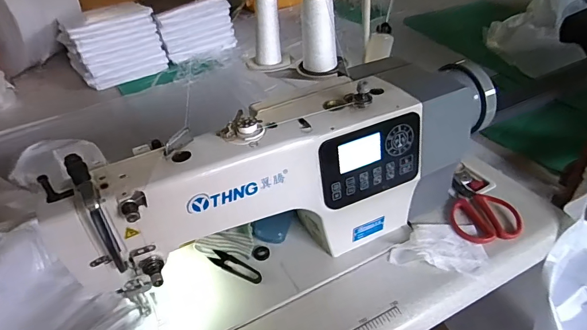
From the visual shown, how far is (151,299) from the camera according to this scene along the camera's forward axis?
562 mm

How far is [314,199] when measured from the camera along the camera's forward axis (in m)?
0.512

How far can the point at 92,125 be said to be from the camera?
2.445 meters

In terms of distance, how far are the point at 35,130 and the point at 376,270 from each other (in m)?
2.407

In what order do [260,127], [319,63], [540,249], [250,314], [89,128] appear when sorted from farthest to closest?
[89,128], [319,63], [540,249], [250,314], [260,127]

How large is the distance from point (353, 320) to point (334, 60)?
0.591 m

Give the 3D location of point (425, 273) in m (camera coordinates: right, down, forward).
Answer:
(0.187, 0.154, 0.565)

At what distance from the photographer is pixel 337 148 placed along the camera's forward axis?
489mm

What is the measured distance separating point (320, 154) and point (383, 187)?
12.2cm

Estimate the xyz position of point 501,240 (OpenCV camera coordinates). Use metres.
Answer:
(0.316, 0.115, 0.604)

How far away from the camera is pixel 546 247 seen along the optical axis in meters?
0.620

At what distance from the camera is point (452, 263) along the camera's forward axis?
573mm

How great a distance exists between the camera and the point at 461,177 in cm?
74.0

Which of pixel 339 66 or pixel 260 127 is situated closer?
pixel 260 127

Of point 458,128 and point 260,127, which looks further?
point 458,128

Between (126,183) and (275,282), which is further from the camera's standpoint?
(275,282)

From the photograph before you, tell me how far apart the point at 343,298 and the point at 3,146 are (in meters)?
2.451

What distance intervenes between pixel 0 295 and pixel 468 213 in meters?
0.705

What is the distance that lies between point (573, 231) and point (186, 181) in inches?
23.97

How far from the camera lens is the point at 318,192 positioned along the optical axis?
1.673ft

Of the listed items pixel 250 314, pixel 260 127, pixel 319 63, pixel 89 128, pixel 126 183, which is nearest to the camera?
pixel 126 183

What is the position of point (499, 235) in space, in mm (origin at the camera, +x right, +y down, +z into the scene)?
(315, 109, 610)

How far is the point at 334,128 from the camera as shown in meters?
0.484
